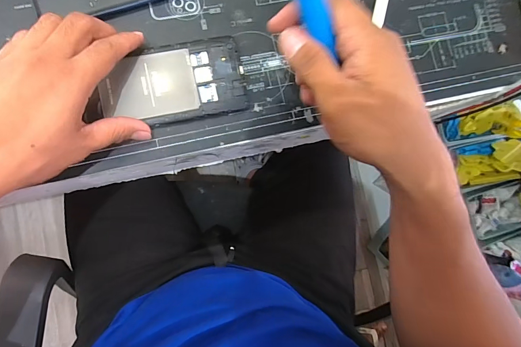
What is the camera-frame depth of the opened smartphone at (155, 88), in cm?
29.6
